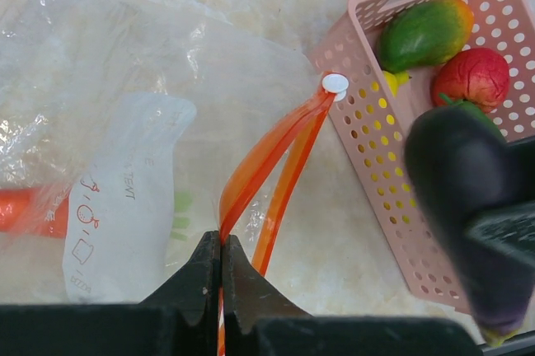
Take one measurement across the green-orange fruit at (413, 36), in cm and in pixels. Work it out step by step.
Actual size ≈ 10.0 cm
Opposite edges: (378, 44), (473, 24)
Size in the image = sqrt((473 - 378)^2 + (44 - 24)^2) = 97 px
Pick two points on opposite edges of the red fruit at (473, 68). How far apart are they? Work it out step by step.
Actual size ≈ 5.3 cm
Opposite edges: (467, 100), (477, 48)
Size in the image = sqrt((477 - 467)^2 + (100 - 48)^2) = 53 px
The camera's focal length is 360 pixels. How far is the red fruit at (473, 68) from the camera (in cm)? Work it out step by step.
Depth = focal length * actual size / size in the image = 360 * 5.3 / 53 = 36.0 cm
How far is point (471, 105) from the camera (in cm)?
35.3
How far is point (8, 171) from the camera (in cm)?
26.0
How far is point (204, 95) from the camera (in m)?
0.32
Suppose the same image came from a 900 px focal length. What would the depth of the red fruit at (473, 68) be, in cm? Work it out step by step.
Depth = focal length * actual size / size in the image = 900 * 5.3 / 53 = 90.0 cm
